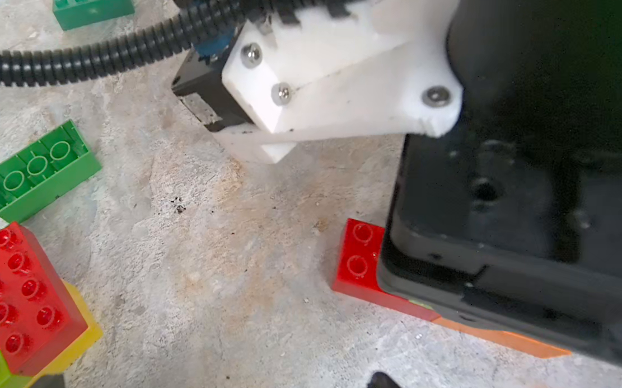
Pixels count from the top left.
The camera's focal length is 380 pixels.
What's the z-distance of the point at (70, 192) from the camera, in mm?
That's 209 millimeters.
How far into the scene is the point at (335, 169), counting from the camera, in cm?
About 23.3 centimeters from the camera.
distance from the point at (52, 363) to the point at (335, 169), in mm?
That's roughly 177 millimeters.
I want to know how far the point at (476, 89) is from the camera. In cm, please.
10.7 centimeters.
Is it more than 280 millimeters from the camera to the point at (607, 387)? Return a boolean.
False
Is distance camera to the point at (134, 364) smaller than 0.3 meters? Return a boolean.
True
